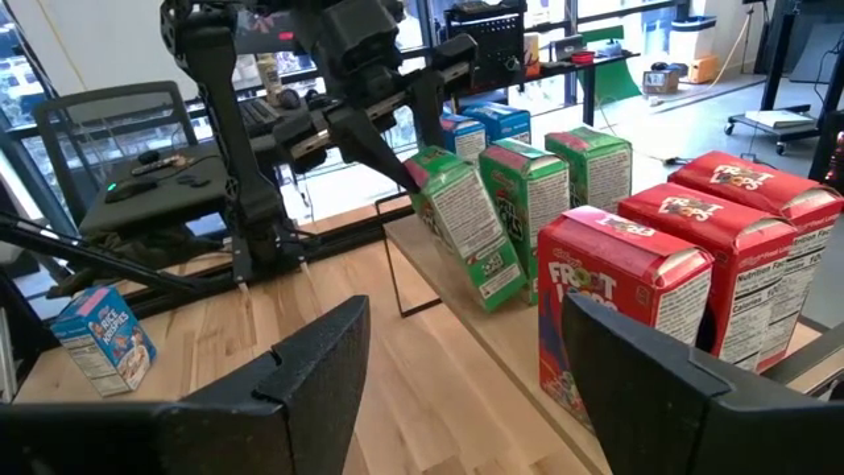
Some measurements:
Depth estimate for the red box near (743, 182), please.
approximately 9.3 inches
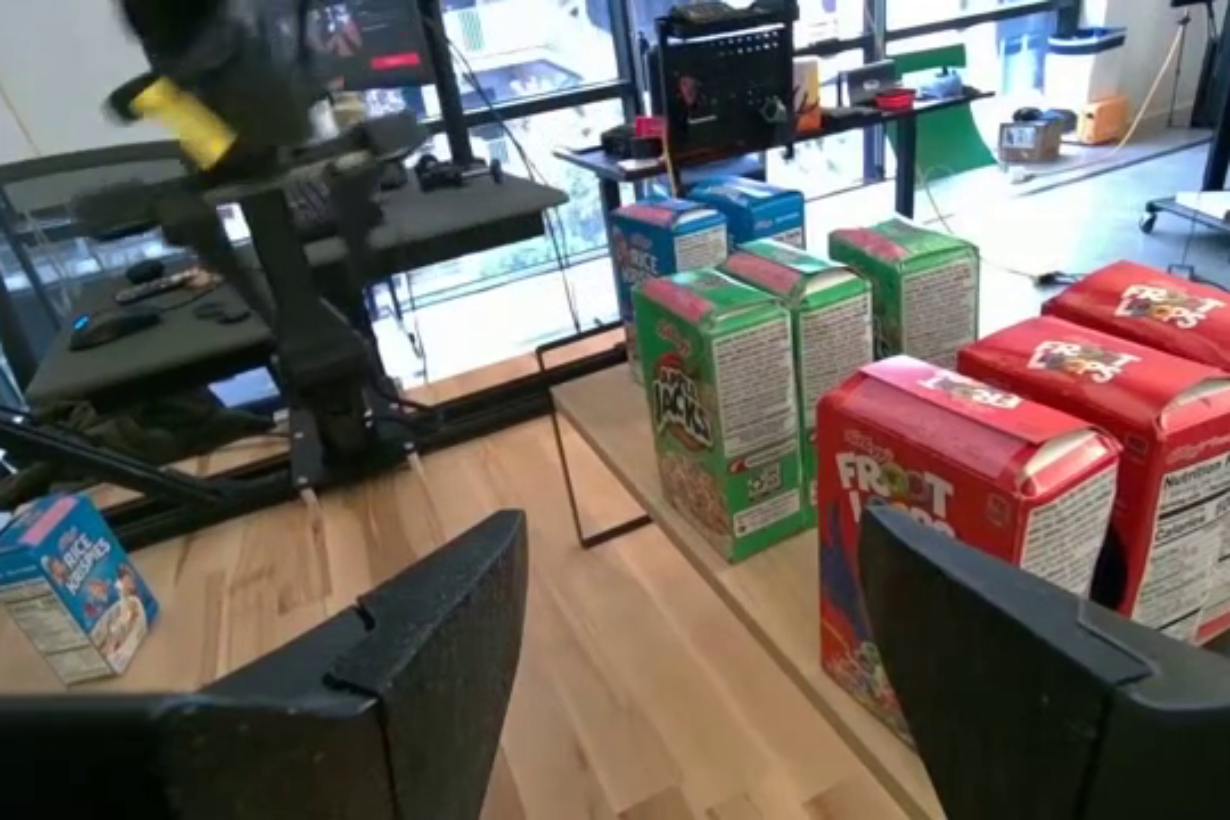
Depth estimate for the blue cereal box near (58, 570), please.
approximately 20.3 inches
